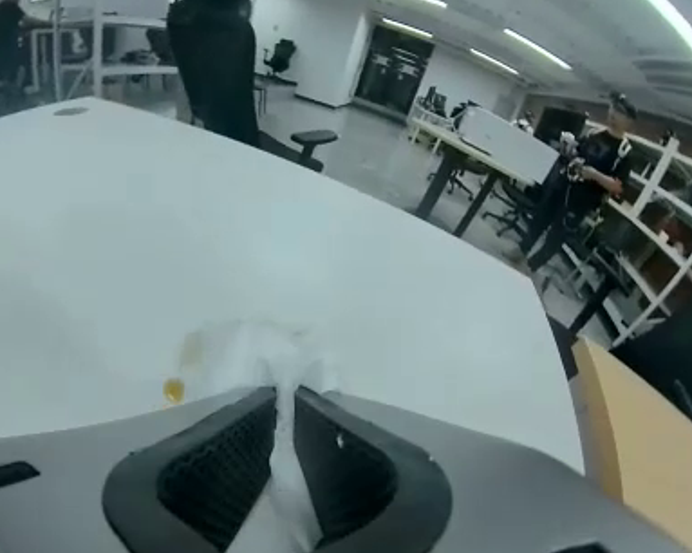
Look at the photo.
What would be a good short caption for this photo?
Gripper wiping a spill off a white table
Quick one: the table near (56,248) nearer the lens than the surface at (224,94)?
Yep
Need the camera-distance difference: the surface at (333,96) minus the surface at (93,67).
4.387 m
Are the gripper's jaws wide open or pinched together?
Pinched together on something white
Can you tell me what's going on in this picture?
A gripper pinches a soft white material, perhaps a tissue or cloth, over a white tabletop with a yellowish-brown spill, while a person stands near shelves in the office-like room behind.
